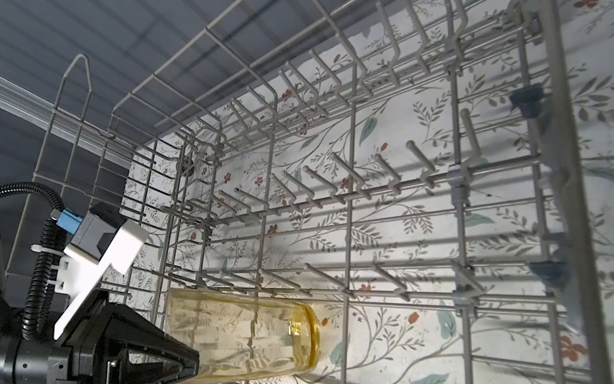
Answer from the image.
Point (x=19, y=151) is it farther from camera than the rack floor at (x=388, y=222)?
yep

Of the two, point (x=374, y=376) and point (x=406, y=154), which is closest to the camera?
Point (x=374, y=376), it seems.

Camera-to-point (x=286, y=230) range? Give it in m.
Roughly 0.411 metres.

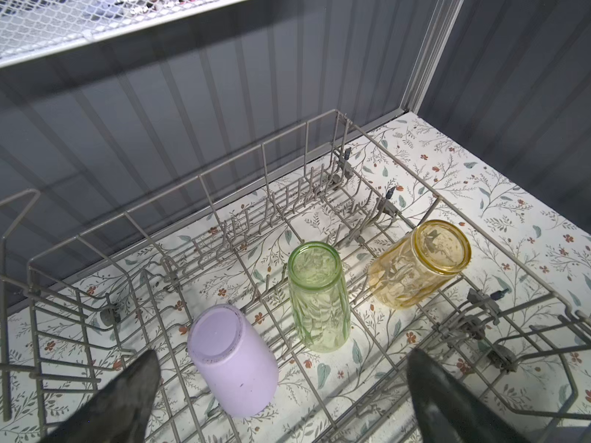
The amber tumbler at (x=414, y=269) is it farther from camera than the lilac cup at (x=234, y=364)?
yep

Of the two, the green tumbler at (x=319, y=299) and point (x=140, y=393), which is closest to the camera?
Point (x=140, y=393), it seems.

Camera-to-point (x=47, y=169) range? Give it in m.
Roughly 0.335 metres.

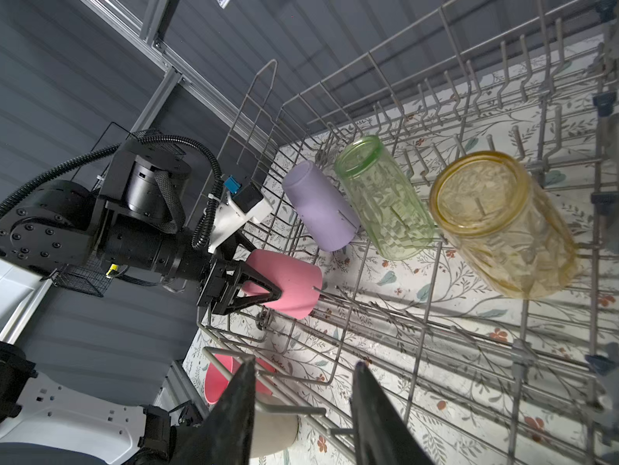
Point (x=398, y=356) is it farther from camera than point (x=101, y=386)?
nope

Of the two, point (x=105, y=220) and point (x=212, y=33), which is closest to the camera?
Point (x=105, y=220), it seems.

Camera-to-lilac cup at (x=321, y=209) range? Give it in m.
Roughly 0.388 metres.

